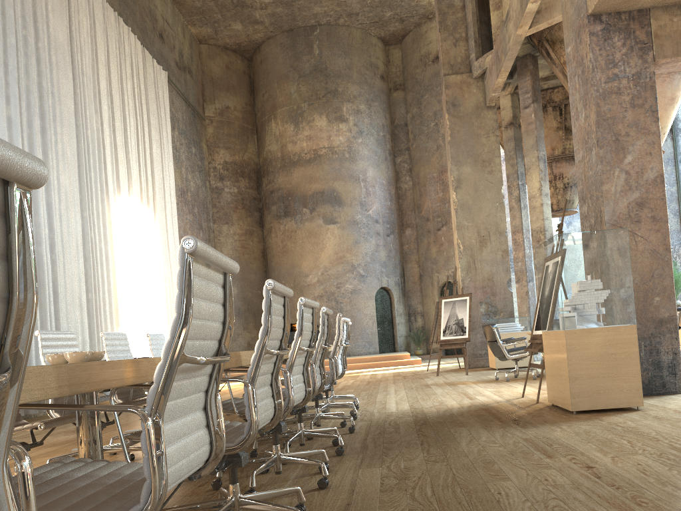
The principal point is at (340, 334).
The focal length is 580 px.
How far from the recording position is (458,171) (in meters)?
12.9

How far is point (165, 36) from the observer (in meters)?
16.9

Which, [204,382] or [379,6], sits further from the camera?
[379,6]

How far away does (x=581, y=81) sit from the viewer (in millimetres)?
6163

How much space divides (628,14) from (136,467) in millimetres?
6491

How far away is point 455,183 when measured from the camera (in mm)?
12856

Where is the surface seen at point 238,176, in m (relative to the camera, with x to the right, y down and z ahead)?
(-3.63, -5.61, 20.76)

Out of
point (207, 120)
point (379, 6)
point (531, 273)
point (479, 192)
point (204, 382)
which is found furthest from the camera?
point (207, 120)

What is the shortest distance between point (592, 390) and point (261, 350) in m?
3.71

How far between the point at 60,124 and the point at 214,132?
34.1ft

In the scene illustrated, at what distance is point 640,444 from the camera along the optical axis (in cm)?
358

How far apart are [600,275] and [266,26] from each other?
4499 cm

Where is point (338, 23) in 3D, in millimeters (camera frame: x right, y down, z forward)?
(-56, -10498, 19741)

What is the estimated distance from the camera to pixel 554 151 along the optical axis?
14248 mm

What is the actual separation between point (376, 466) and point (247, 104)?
803 inches

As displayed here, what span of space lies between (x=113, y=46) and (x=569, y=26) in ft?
34.4

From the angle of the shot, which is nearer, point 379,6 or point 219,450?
point 219,450

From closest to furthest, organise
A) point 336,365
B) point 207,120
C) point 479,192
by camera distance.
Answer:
point 336,365, point 479,192, point 207,120

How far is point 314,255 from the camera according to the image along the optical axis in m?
19.7

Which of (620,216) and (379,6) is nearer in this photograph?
(620,216)

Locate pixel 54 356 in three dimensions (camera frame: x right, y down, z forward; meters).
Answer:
(-1.29, 0.10, 2.64)

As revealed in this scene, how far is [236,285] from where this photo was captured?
67.0ft

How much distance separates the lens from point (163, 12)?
1689 cm
